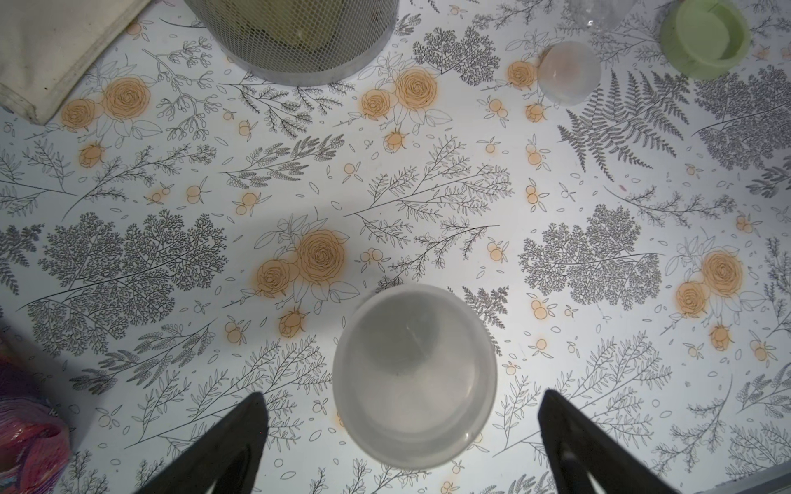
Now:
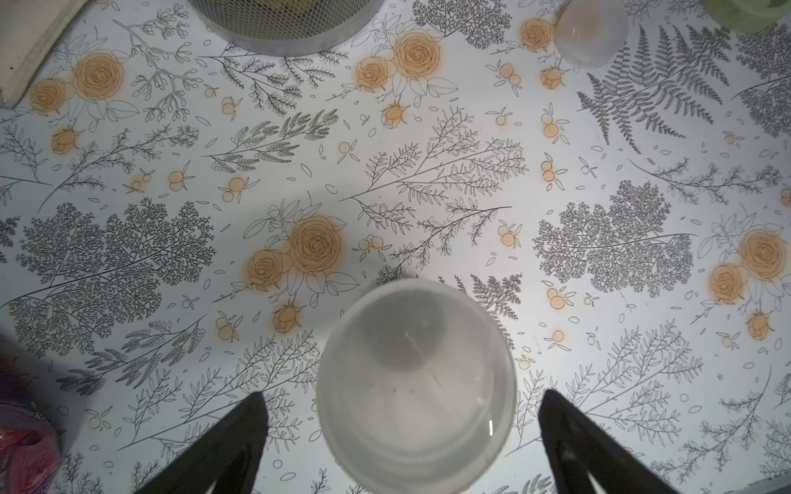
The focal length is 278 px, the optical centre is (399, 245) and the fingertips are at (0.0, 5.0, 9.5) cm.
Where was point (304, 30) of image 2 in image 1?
[316, 64]
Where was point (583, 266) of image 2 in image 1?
[563, 280]
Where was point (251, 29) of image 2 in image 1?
[268, 62]
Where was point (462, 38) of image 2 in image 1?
[457, 75]
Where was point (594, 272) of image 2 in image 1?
[574, 286]
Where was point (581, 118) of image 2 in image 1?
[561, 149]
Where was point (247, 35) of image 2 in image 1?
[264, 67]
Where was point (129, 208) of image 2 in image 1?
[148, 218]
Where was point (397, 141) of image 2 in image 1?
[397, 164]
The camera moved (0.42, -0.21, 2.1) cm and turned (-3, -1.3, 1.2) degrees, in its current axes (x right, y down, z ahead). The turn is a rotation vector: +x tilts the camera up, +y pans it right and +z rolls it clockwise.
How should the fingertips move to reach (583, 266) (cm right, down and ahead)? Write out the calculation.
Match in image 1: (563, 280)
Lens distortion: small, but non-square pixels can throw off triangulation
Estimated depth ≈ 22.4 cm
Right of the camera = (x − centre x) × depth / focal length = (583 − 399) × 22.4 / 278 = 14.8 cm
Down from the camera = (y − centre y) × depth / focal length = (266 − 245) × 22.4 / 278 = 1.7 cm
From the fingertips = (right, down, depth) − fingertips = (14.8, 1.7, 22.4) − (0.0, 5.0, 9.5) = (14.8, -3.3, 12.9) cm
Would the fingertips close on that exact spot? no
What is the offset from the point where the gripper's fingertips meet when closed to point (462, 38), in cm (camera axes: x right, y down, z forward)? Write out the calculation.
Match in image 1: (457, 75)
Lens distortion: small
Corrected for the turn = (457, 75) rotated by (3, 1.3, -1.2) degrees = (462, 52)
Disparity in y = 52 − 38 = 14 px
Pixels from centre = 52 − 245 = -193 px
Depth = (focal length × move down − pixels from centre × move ahead) / disparity = (278 × (-0.21) − (-193) × 2.1) / 14 = (-58.38 − (-405.3)) / 14 = 346.92 / 14 = 24.8 cm
Right of the camera ≈ 5.6 cm
Down from the camera ≈ -17.3 cm
From the fingertips = (right, down, depth) − fingertips = (5.6, -17.3, 24.8) − (0.0, 5.0, 9.5) = (5.6, -22.3, 15.3) cm
Would the fingertips close on that exact spot? no
